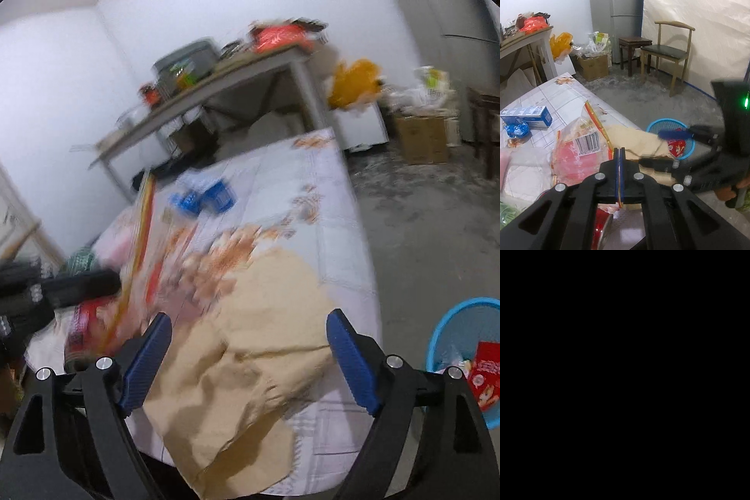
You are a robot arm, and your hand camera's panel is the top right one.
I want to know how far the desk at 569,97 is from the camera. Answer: about 14.1 in
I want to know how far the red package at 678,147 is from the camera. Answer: about 25.2 in
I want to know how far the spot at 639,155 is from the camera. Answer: about 7.5 in
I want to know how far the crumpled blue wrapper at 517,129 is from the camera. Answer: about 8.7 in
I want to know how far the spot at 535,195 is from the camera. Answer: about 6.4 in
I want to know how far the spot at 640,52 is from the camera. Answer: about 46.8 in
